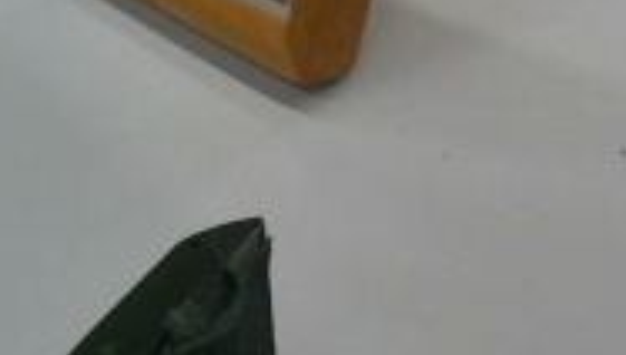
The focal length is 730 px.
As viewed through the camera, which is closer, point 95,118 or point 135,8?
point 95,118

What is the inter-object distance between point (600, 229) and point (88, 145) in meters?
0.144

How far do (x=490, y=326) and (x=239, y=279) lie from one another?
89mm

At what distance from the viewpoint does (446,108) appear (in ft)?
0.692

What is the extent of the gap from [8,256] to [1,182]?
1.11 inches

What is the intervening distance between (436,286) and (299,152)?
0.059 m

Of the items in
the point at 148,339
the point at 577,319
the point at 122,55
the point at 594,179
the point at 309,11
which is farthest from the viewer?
the point at 122,55

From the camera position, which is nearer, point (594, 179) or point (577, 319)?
point (577, 319)

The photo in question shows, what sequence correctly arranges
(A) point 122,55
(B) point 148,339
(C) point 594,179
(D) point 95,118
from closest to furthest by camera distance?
(B) point 148,339
(C) point 594,179
(D) point 95,118
(A) point 122,55

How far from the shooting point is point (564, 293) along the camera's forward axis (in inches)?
6.34

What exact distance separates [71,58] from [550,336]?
17.7 centimetres

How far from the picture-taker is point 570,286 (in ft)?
0.532

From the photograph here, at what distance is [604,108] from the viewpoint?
202 mm

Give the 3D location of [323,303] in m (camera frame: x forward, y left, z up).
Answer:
(0.170, -0.003, -0.029)

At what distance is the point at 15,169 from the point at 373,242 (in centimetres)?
10.4

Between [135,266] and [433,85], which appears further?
[433,85]

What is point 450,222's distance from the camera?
0.181 meters

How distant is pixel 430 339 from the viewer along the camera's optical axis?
0.520 ft

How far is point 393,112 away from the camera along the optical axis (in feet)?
0.699

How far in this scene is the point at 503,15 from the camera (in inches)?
9.47

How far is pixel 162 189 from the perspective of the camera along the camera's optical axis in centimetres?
20.5

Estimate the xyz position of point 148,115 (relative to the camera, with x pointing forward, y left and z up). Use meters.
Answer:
(0.228, 0.046, 0.018)

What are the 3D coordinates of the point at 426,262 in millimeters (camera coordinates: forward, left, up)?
(173, -28, -21)
